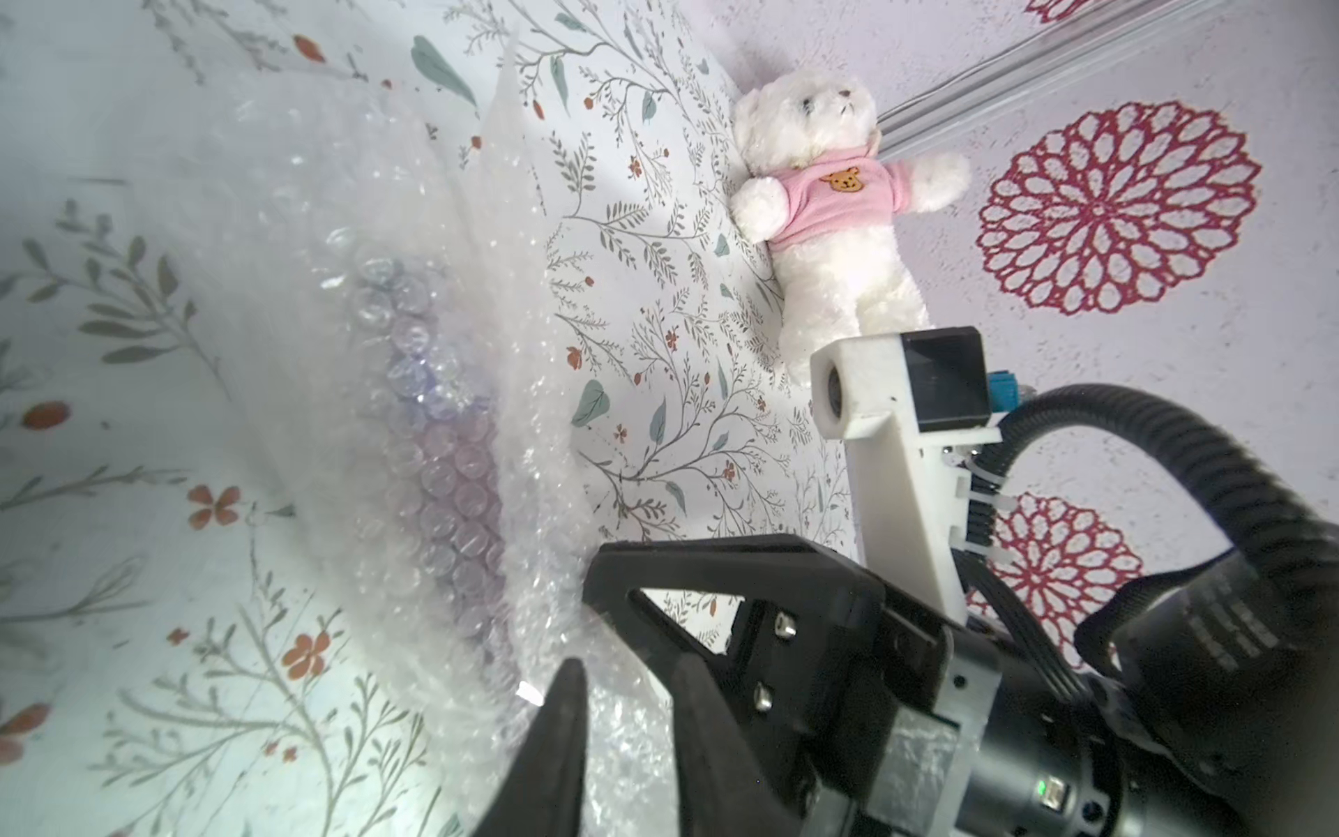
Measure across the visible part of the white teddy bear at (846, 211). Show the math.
Physical size ≈ 18.9 cm
Edge pixels: (766, 240), (968, 169)
Size in pixels = √((968 − 766)² + (240 − 169)²) = 214 px
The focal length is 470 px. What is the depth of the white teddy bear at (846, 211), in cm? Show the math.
Depth = focal length × physical size ÷ size in pixels = 470 × 18.9 ÷ 214 = 41.5 cm
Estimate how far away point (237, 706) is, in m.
0.124
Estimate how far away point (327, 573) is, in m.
0.142
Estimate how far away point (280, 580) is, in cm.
13.4
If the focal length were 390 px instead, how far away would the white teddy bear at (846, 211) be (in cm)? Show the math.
Depth = focal length × physical size ÷ size in pixels = 390 × 18.9 ÷ 214 = 34.4 cm
